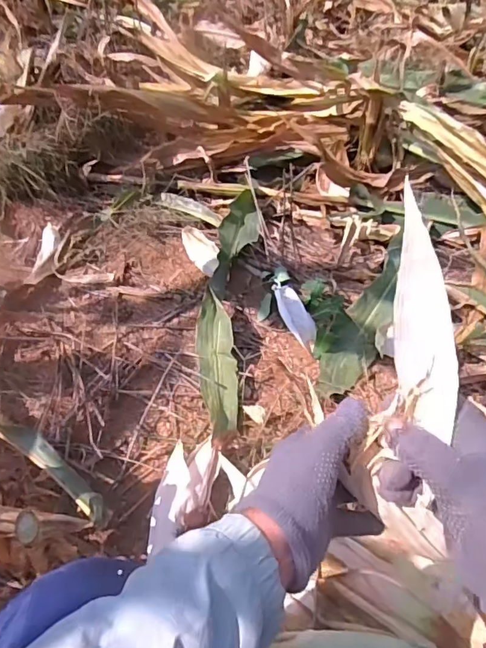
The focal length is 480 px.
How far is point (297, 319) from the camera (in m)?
0.97
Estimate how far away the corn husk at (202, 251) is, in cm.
109.1
